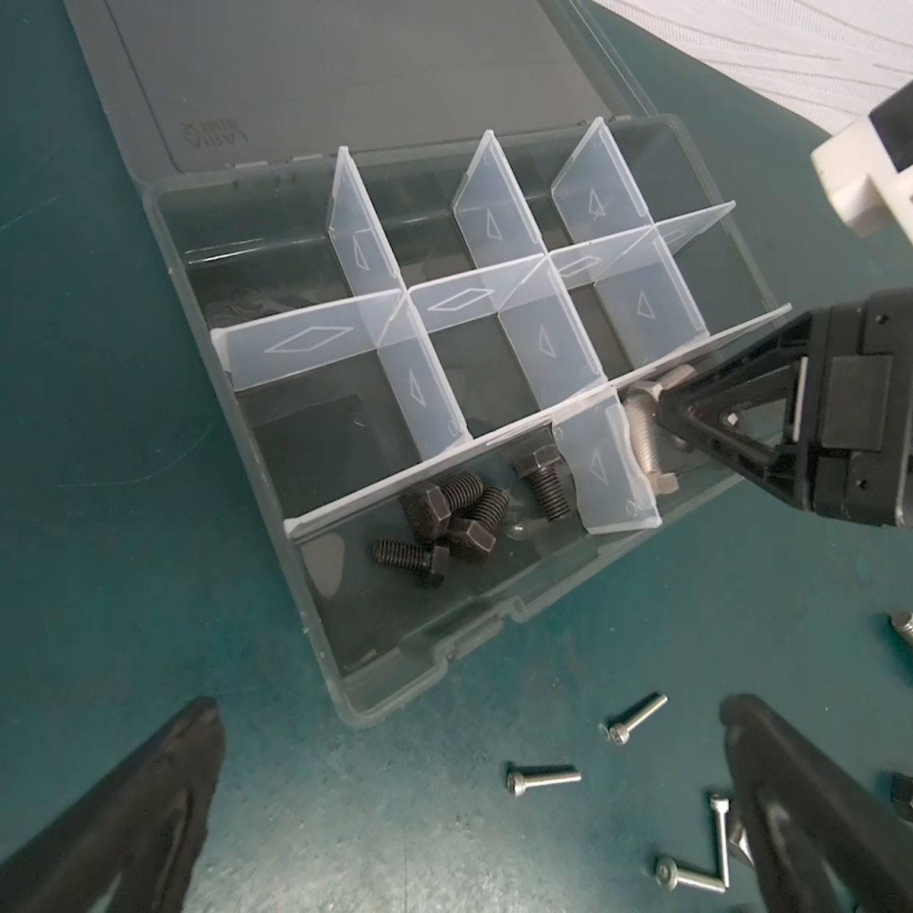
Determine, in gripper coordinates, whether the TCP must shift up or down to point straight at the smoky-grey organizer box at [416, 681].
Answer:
down
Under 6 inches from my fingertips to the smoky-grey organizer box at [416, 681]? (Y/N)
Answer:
Y
